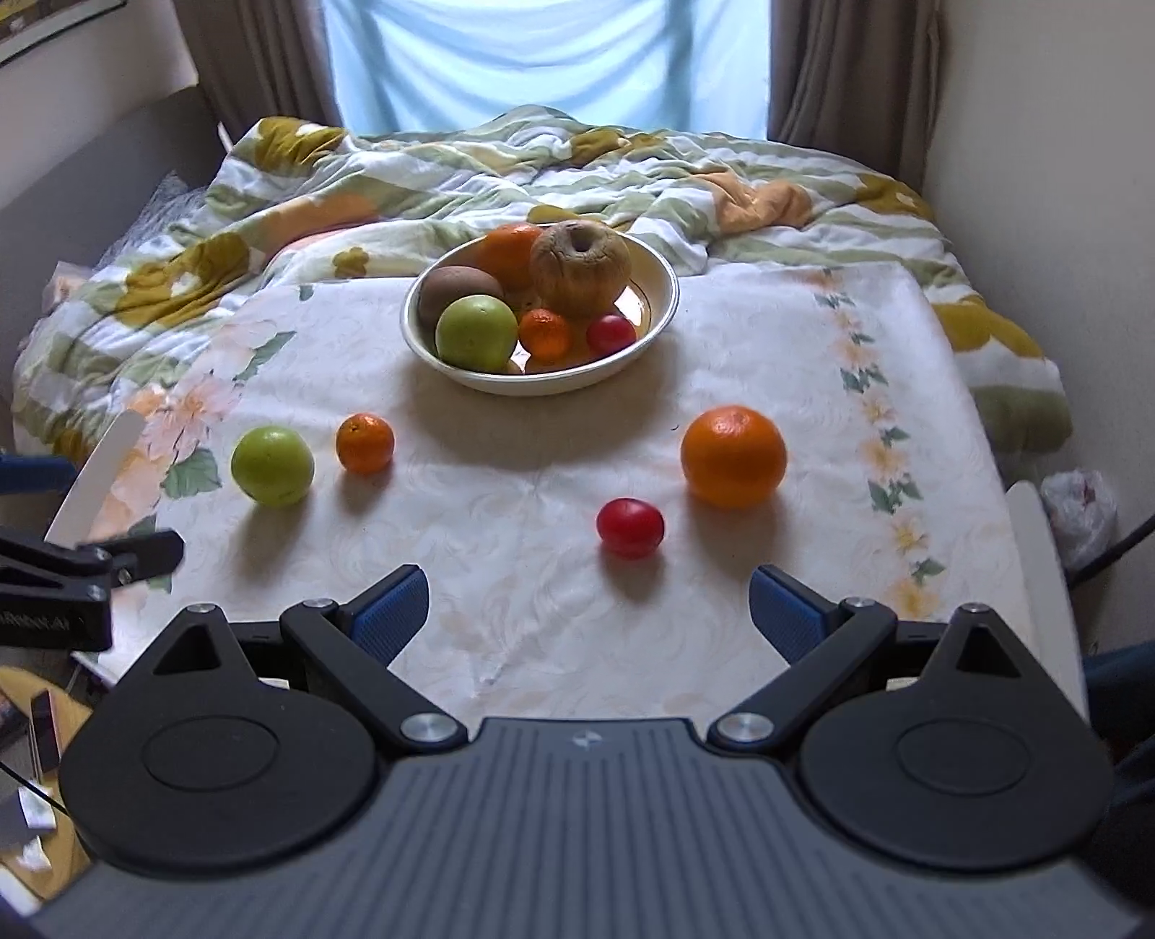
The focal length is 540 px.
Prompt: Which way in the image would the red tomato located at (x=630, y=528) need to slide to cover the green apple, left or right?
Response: Left.

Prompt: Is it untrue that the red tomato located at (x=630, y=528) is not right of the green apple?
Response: Yes.

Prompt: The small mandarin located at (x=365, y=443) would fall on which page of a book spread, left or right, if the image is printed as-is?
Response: Left.

